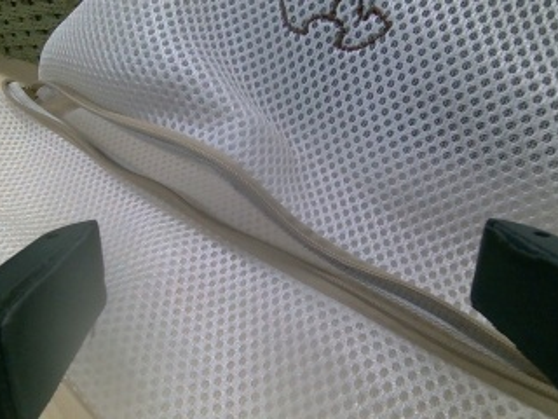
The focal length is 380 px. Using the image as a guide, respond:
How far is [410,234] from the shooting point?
148 millimetres

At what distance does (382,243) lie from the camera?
0.494ft

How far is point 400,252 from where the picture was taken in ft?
0.481

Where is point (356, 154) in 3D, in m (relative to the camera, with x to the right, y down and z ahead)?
(0.032, -0.023, 0.160)

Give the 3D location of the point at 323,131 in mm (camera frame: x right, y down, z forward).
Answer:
(19, -33, 164)

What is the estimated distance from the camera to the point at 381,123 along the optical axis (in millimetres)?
155

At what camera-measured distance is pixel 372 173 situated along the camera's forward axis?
158 mm

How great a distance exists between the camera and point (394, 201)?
155mm

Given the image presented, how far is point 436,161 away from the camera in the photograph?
14.9cm

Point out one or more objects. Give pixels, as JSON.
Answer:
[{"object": "mesh", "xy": [337, 175]}]

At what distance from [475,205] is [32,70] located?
33.4 cm

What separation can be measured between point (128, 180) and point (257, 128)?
0.234 feet

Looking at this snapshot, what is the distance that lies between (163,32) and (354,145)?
0.102 metres

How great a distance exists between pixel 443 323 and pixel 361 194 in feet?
0.186

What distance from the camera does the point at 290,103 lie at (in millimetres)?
168
